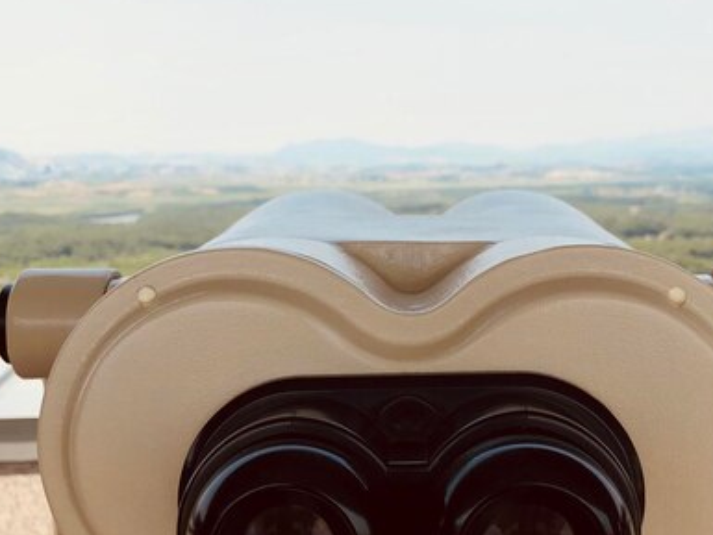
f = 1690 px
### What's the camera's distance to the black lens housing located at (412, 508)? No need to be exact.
465 mm

